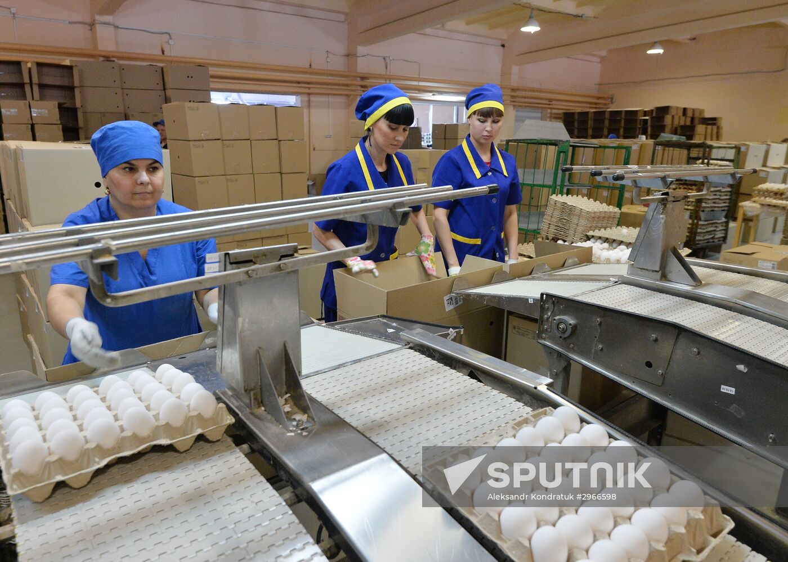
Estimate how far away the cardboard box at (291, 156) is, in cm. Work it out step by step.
Edge pixels: (293, 140), (293, 173)
Actual span ~ 30.6 cm
Apparent span = 173 - 140 = 33 px
Focal length ~ 510 px
Distance = focal length * actual span / apparent span = 510 * 30.6 / 33 = 472.9 cm
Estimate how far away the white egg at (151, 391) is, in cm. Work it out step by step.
Edge pixels: (141, 399), (162, 385)
Actual span ~ 4.4 cm
Apparent span = sqrt((162 - 141)**2 + (399 - 385)**2) = 25 px
Distance = focal length * actual span / apparent span = 510 * 4.4 / 25 = 89.8 cm
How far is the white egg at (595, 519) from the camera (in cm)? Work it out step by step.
Edge pixels: (577, 514), (612, 514)
Actual span ~ 4.7 cm
Apparent span = 612 - 577 = 35 px
Distance = focal length * actual span / apparent span = 510 * 4.7 / 35 = 68.5 cm
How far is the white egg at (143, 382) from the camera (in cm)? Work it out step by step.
Edge pixels: (133, 383), (158, 383)
Actual span ~ 4.5 cm
Apparent span = 158 - 133 = 25 px
Distance = focal length * actual span / apparent span = 510 * 4.5 / 25 = 91.8 cm
